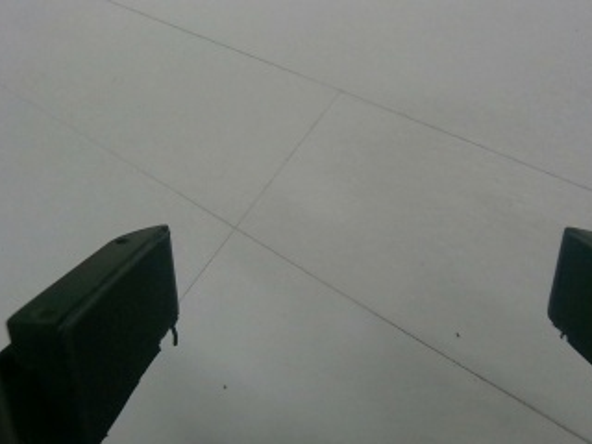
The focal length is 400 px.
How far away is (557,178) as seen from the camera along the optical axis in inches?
6.60

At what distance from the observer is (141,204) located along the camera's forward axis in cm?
21.4

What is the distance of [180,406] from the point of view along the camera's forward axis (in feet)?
0.545

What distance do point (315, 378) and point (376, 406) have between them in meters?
0.025

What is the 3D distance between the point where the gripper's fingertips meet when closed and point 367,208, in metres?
0.075

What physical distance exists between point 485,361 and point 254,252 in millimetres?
106

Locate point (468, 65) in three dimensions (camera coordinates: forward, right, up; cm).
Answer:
(20.4, 9.0, 8.2)

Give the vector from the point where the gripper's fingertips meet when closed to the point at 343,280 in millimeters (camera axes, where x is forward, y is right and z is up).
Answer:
(60, 3, -19)

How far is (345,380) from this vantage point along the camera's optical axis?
0.155 meters

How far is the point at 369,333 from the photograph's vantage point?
0.160 m

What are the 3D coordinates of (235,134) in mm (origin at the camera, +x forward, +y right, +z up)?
(219, -32, 47)

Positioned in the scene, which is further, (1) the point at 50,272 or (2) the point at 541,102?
(1) the point at 50,272

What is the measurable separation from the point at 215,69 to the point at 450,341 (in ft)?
0.646

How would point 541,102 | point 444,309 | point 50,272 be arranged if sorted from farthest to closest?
point 50,272 → point 541,102 → point 444,309

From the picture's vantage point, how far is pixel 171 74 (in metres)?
0.250

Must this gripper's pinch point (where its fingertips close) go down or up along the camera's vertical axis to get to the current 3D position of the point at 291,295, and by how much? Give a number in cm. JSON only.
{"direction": "down", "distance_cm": 2.5}

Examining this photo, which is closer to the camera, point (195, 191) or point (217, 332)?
point (217, 332)

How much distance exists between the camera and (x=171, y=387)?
0.170 m

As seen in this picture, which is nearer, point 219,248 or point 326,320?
point 326,320

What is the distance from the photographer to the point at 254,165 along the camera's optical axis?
0.681ft

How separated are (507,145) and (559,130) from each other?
0.97 inches

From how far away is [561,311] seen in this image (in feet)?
0.289

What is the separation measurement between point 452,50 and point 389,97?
0.045 metres

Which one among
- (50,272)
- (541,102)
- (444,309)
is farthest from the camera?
(50,272)

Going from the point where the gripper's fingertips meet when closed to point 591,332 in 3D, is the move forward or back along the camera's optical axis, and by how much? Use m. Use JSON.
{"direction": "back", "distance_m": 0.031}

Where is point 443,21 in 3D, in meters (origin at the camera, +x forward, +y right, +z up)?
(0.220, 0.083, 0.113)

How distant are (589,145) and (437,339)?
0.368 feet
